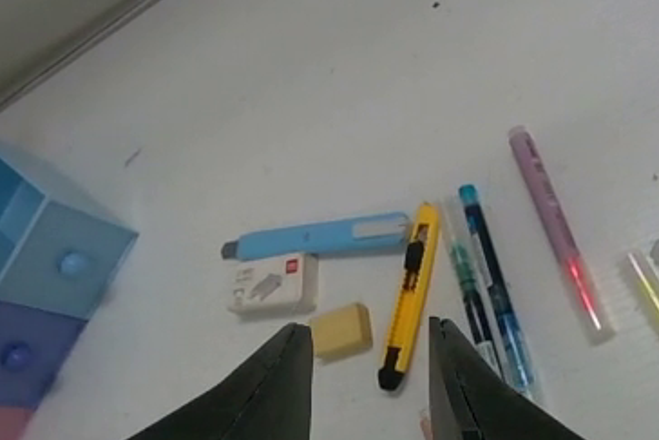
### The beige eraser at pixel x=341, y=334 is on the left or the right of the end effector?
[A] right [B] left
[B]

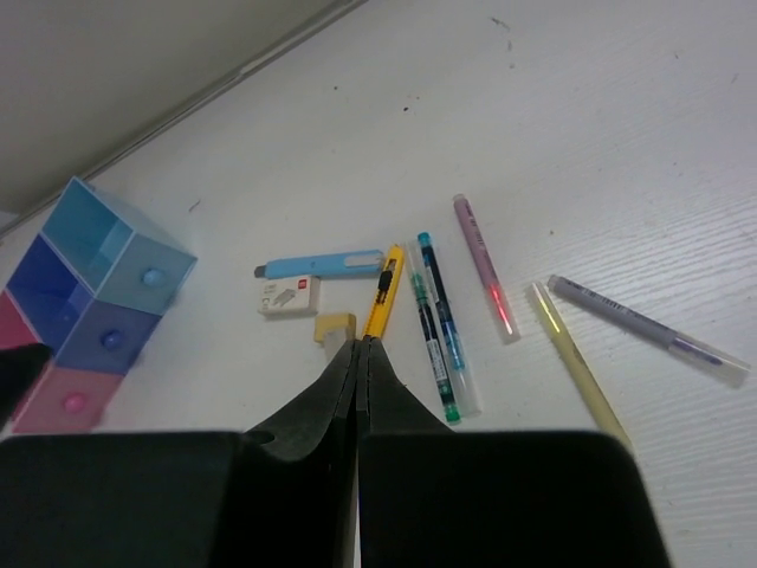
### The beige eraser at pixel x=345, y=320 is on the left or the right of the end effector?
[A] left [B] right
[A]

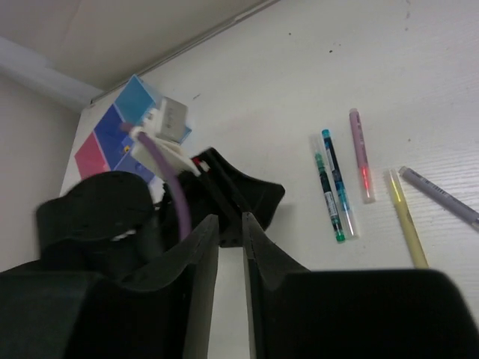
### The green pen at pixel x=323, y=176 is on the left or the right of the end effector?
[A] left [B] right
[B]

